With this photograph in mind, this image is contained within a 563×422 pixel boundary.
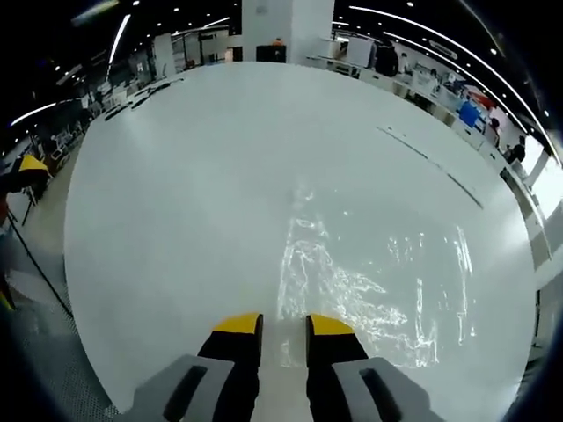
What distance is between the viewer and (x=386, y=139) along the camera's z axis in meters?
0.293

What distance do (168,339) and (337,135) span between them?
1.138 feet

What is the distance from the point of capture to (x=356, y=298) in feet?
0.444

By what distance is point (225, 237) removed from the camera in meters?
0.161

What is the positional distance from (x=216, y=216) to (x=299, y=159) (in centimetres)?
12.8

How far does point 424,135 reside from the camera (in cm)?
35.7

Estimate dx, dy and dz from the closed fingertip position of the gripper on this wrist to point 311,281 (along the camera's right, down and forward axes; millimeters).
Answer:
(12, -11, 15)

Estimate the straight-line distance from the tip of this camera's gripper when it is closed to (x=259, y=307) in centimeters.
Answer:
2.9

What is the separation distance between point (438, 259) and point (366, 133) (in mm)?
258

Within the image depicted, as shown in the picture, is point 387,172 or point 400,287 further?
point 387,172

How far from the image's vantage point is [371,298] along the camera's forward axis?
0.443 ft

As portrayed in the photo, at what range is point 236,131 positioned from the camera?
0.877 ft

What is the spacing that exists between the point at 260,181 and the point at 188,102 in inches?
16.50

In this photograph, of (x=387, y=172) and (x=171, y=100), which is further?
(x=171, y=100)

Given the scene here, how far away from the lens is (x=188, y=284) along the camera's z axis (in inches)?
5.31

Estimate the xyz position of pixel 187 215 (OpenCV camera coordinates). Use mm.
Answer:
(-97, -11, 172)

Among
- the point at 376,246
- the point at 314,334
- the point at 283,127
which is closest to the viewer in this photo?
the point at 314,334

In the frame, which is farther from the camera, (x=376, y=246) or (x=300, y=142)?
(x=300, y=142)

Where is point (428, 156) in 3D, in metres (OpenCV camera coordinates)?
(0.317, -0.153, 0.288)

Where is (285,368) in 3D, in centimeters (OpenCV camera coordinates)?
(0.2, 10.2, 10.4)

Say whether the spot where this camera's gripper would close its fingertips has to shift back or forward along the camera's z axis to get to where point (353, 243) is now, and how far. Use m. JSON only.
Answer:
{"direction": "forward", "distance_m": 0.036}

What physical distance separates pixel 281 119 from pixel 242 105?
0.118 meters

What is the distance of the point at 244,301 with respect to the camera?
132mm

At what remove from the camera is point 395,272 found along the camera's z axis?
0.485 feet

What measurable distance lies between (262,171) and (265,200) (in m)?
0.046

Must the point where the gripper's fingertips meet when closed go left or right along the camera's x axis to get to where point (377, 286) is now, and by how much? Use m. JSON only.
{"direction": "right", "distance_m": 0.072}

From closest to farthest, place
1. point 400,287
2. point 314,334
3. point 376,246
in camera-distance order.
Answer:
point 314,334, point 400,287, point 376,246
